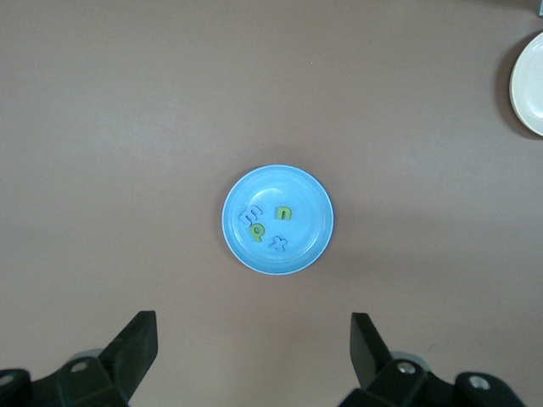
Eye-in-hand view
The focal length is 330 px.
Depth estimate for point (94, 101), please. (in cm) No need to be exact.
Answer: 58 cm.
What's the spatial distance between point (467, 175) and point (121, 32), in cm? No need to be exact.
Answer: 68 cm.
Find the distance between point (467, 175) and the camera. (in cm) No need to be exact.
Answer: 62 cm.
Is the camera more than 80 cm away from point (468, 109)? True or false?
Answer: False.
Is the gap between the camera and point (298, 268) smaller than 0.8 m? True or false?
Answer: True.
